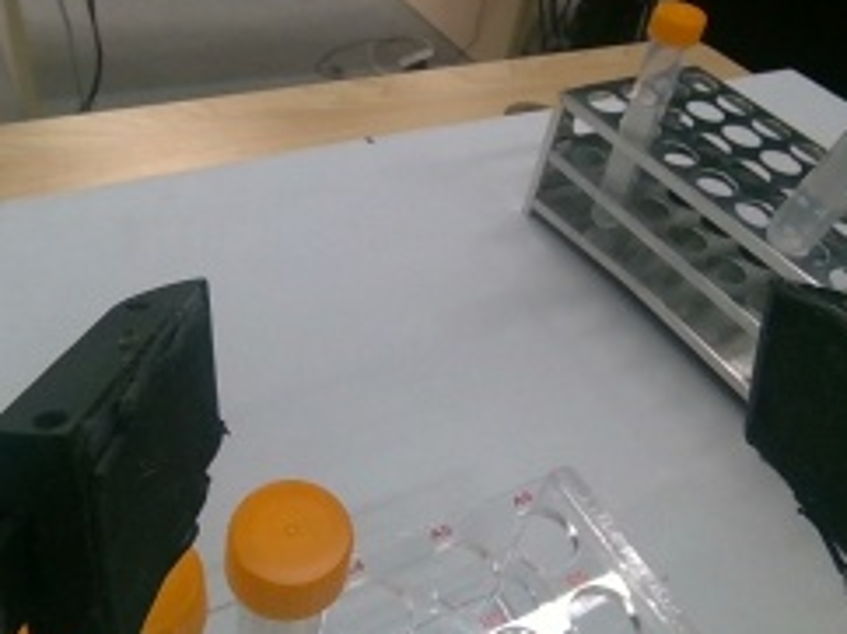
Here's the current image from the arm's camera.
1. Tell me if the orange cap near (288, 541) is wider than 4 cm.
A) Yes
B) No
B
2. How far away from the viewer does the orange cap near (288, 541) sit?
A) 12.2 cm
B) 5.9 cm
A
